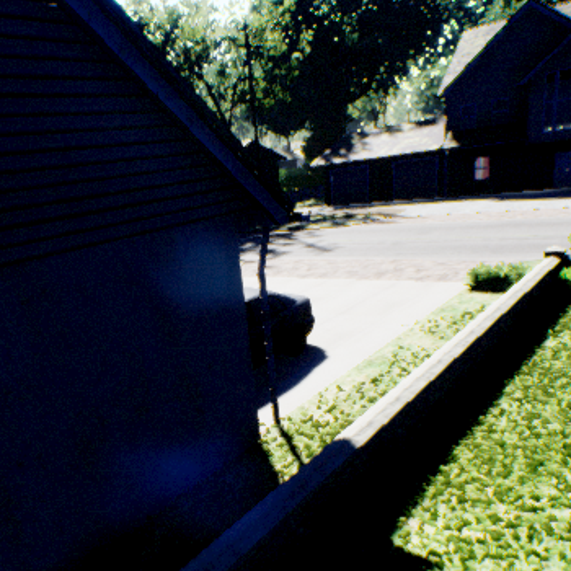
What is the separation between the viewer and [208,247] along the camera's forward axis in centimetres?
695

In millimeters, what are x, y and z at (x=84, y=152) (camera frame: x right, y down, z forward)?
(-2087, -1343, 5376)

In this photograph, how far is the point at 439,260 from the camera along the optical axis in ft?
66.3

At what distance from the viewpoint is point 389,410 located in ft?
23.1

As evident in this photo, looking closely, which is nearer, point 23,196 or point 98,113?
point 23,196

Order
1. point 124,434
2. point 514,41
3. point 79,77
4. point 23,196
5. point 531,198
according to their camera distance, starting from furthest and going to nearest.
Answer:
point 514,41
point 531,198
point 124,434
point 79,77
point 23,196

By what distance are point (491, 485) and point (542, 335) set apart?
228 inches

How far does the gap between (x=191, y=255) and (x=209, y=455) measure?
2829 millimetres

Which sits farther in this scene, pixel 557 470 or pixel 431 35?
pixel 431 35

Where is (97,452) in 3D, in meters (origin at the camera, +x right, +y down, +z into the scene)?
(-2.15, 1.90, 5.51)

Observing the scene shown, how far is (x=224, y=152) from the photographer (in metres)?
6.55

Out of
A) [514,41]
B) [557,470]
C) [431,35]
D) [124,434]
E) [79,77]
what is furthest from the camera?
[431,35]

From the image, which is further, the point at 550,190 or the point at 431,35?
the point at 431,35

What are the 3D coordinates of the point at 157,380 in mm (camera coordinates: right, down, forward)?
(-1607, 1192, 6253)

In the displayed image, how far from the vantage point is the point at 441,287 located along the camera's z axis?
1632 centimetres

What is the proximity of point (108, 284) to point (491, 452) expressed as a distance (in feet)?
18.0

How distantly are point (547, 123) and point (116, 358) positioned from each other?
161ft

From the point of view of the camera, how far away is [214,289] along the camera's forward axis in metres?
7.08

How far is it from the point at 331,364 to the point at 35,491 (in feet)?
23.2

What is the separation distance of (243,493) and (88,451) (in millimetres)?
2263

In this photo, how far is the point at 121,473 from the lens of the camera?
5.80m

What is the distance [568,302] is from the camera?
45.2 ft

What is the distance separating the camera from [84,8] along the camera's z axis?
492 cm
